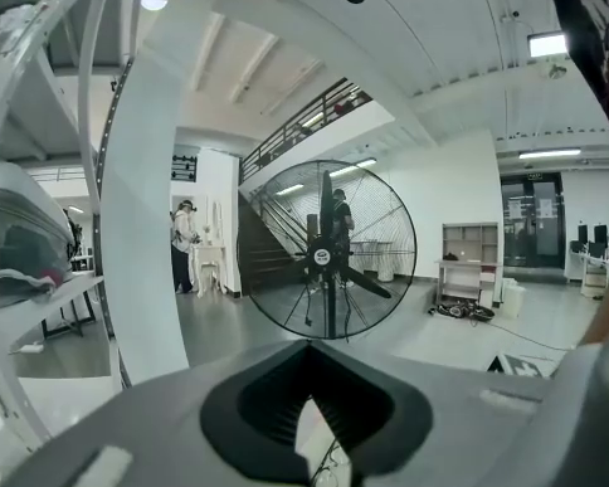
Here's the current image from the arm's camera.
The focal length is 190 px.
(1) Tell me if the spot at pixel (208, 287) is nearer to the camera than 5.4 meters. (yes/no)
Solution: yes
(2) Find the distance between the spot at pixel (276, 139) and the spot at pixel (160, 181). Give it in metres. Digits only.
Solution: 4.54
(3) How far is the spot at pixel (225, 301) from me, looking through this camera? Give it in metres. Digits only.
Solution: 2.50
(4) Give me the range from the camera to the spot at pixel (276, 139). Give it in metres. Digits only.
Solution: 4.36
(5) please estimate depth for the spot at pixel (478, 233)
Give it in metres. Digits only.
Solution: 2.29
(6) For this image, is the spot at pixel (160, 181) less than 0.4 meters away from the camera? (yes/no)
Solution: no
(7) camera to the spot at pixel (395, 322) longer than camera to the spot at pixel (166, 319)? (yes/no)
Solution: yes
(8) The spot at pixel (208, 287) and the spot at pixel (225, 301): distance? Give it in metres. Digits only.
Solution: 0.55
